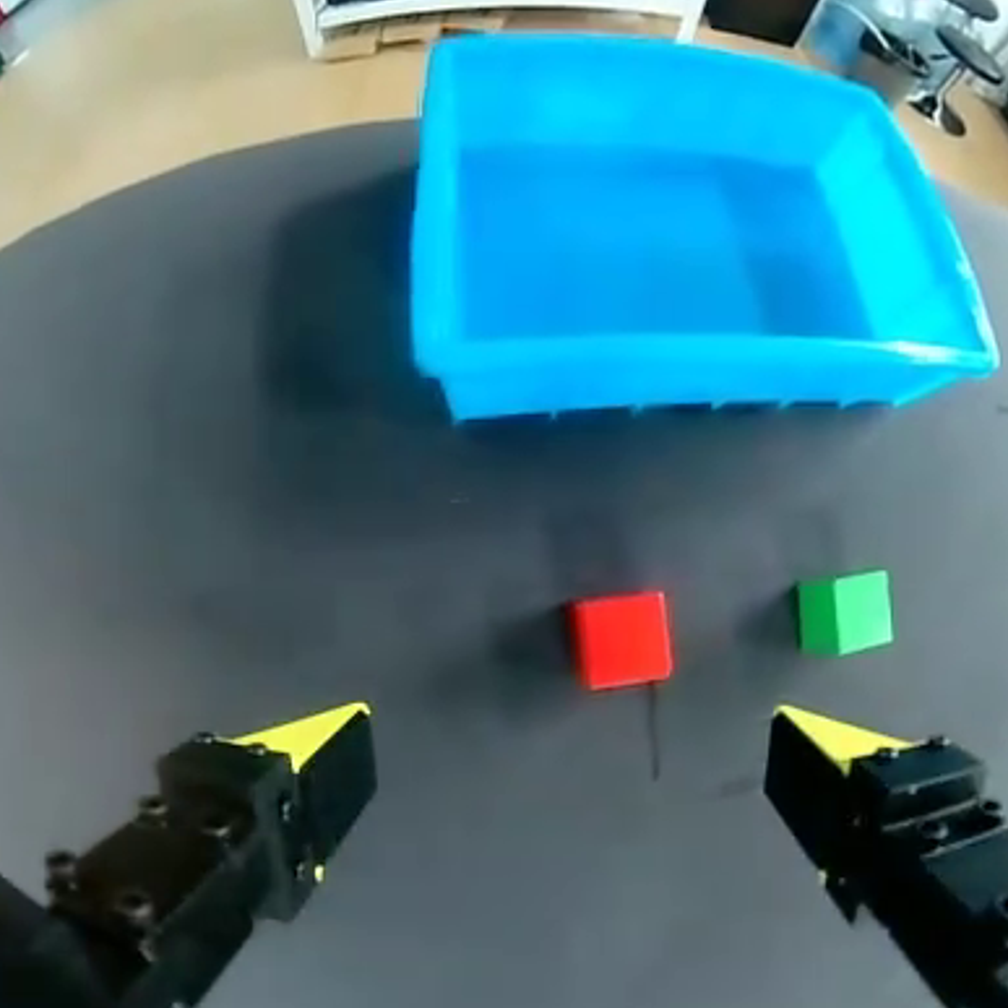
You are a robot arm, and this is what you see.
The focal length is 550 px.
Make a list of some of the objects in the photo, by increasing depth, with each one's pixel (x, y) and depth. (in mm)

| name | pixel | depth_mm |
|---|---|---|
| red cube | [621, 642] | 181 |
| green cube | [853, 613] | 190 |
| blue plastic bin | [602, 222] | 231 |

